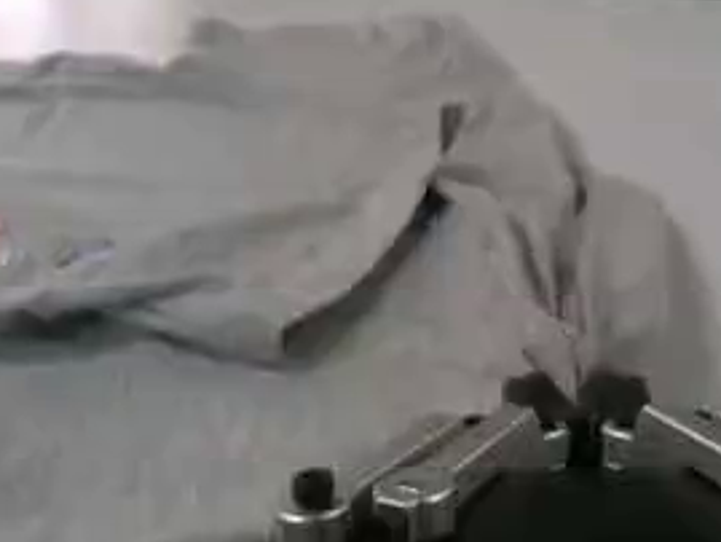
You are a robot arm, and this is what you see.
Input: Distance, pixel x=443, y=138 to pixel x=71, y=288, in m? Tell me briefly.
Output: Around 0.178 m, point to point.
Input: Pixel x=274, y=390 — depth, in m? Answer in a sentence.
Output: I'd estimate 0.276 m.
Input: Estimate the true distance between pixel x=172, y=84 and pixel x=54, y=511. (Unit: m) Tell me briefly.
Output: About 0.280 m apart.
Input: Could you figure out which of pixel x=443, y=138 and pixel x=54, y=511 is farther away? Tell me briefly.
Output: Probably pixel x=443, y=138.
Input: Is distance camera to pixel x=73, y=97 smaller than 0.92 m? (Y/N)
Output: Y
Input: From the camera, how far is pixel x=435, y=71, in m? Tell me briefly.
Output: About 0.485 m.
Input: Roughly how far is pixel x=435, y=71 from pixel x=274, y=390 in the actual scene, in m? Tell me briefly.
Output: approx 0.263 m
